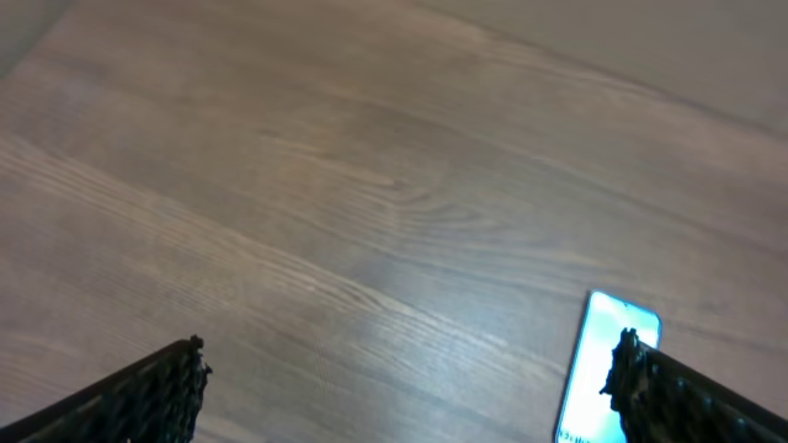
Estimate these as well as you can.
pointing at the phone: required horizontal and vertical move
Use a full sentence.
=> For the TCP to aim directly at the phone, the required in-plane correction is 7.2 inches right and 10.4 inches down.
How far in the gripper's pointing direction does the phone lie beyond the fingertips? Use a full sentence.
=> For the fingertips to be even with the phone, the arm must advance 7.2 inches.
